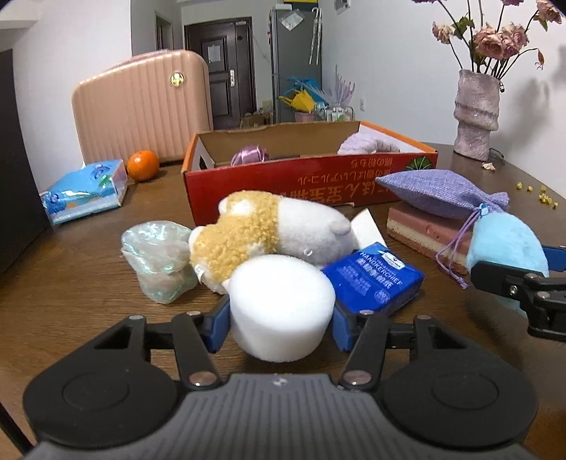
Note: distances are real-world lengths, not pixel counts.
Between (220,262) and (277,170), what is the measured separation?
0.422 ft

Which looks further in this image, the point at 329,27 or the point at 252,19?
the point at 252,19

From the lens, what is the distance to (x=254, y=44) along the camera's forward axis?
3.665 metres

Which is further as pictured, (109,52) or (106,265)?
(109,52)

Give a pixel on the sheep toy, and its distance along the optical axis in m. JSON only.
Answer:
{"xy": [269, 230], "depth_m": 0.204}

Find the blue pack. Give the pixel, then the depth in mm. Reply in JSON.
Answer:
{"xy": [375, 280], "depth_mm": 176}

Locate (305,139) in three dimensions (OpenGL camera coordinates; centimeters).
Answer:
(4.6, 18.5, -48.2)

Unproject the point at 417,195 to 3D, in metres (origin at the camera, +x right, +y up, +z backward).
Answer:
(0.121, 0.037, -0.211)

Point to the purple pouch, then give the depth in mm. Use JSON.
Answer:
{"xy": [439, 193], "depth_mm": 200}

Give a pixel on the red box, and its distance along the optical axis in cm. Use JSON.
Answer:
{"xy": [308, 177], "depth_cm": 27.9}

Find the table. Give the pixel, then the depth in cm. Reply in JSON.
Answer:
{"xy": [71, 269], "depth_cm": 23.3}

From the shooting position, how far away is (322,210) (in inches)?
8.43

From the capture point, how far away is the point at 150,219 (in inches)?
12.53

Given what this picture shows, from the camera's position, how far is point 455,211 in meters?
0.194

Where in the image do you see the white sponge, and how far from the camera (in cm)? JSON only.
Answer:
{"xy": [281, 304], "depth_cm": 12.0}

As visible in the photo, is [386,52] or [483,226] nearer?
[483,226]

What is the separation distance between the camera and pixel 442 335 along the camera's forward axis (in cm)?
8.0

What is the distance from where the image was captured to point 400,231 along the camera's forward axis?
248 millimetres

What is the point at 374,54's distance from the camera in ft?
4.444

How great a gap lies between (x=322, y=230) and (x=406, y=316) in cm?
9.5

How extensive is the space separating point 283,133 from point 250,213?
1.025 ft

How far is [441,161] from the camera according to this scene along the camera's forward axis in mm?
507

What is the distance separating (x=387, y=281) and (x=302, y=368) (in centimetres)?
8.3
